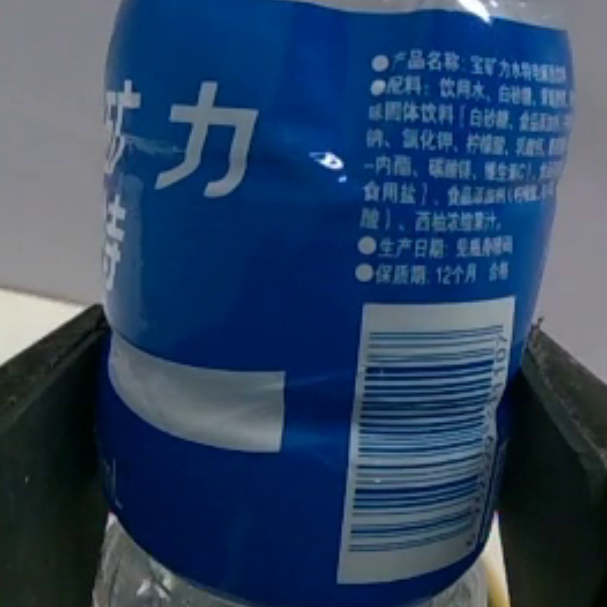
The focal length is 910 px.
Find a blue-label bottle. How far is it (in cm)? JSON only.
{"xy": [310, 335], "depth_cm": 9.6}
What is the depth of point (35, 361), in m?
0.115
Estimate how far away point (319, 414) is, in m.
0.098
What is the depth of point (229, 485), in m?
0.101
